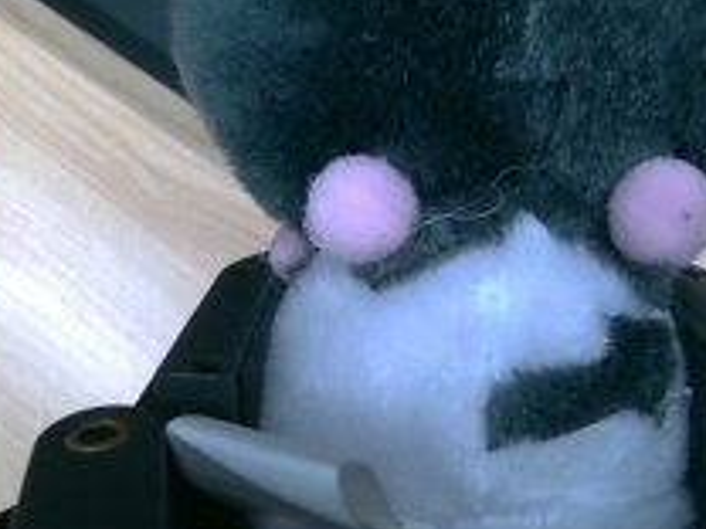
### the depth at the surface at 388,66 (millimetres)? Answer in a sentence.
Measured from the camera, the surface at 388,66 is 70 mm away.

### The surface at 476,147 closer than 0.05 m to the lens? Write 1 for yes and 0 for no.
0

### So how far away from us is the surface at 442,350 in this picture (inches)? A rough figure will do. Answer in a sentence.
The z-distance from the camera to the surface at 442,350 is 3 in.

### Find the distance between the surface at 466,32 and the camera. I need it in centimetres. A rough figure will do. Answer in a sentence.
From the lens, the surface at 466,32 is about 7 cm away.

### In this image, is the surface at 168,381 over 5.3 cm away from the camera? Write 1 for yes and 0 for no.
1

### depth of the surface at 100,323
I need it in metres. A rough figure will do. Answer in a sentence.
The estimated depth of the surface at 100,323 from the camera is 0.27 m.

